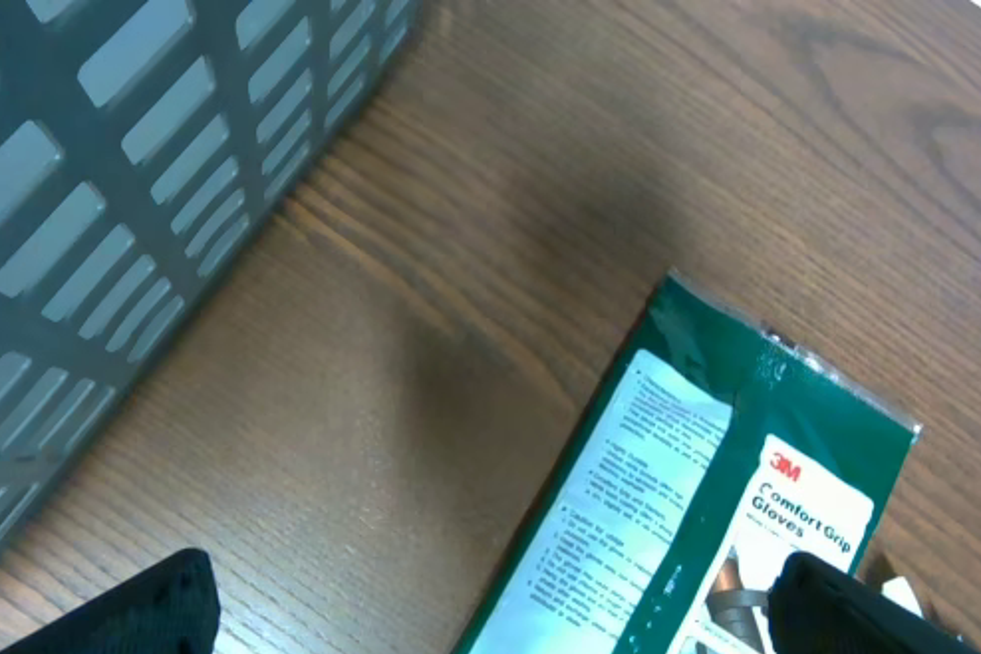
Q: To bring the package at (731, 460) to the grey basket at (92, 132), is the motion to the right or to the left in the image?
A: Left
Q: Taking the grey basket at (92, 132) as the reference, is the package at (731, 460) closer or farther from the camera's point of view?
A: Farther
Q: To be placed on the package at (731, 460), does the grey basket at (92, 132) have to go down or up in the frame?
A: Down
